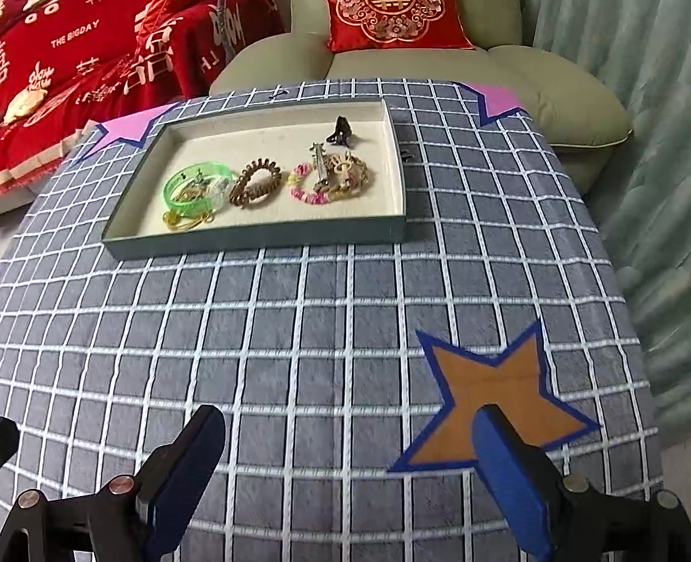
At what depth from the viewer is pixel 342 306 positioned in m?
0.281

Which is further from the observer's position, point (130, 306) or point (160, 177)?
point (160, 177)

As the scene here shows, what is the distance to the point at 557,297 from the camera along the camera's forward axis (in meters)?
0.280

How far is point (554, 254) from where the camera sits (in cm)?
30.7

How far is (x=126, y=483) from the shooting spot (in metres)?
0.067

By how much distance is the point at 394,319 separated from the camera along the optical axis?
10.77 inches

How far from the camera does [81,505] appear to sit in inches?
2.26

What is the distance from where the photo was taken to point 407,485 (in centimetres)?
20.4

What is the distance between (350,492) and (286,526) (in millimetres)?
48

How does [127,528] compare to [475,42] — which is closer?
[127,528]

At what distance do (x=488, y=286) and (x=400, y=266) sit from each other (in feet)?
0.251

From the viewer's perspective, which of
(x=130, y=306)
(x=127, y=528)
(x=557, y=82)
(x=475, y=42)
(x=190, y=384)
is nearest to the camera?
(x=127, y=528)

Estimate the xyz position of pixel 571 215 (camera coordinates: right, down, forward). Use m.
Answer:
(0.240, -0.076, 0.330)

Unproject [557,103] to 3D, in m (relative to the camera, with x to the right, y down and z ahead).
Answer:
(0.460, -0.401, 0.630)

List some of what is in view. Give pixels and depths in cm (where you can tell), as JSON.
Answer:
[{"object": "brown coil hair tie", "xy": [255, 182]}, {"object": "shallow grey tray", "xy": [251, 241], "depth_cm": 30.8}, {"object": "beige armchair", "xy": [416, 29], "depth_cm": 82.5}, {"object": "small dark clip", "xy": [342, 128], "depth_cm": 38.1}, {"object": "green bangle", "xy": [196, 184]}, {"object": "pink bead bracelet", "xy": [315, 198]}]

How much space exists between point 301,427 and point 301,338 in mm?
67

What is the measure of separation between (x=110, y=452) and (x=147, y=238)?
18.8cm

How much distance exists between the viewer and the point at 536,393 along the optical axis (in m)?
0.233
